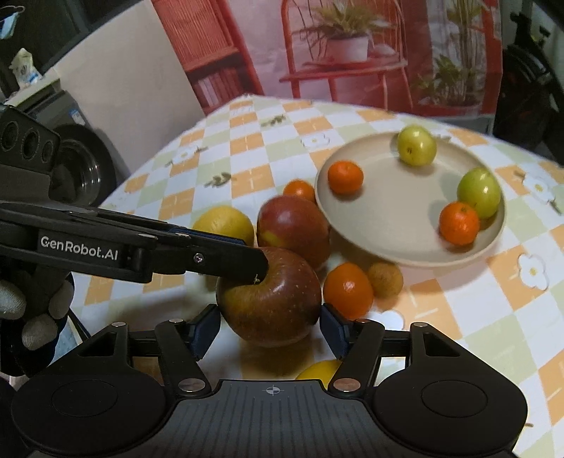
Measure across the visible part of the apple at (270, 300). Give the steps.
True size ≈ 5.2 cm
Opposite edges: (232, 329), (313, 270)
Size in the image = √((313 − 232)² + (329 − 270)²) = 100 px
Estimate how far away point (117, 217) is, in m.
0.155
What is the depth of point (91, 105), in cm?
92.7
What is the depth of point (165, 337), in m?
0.082
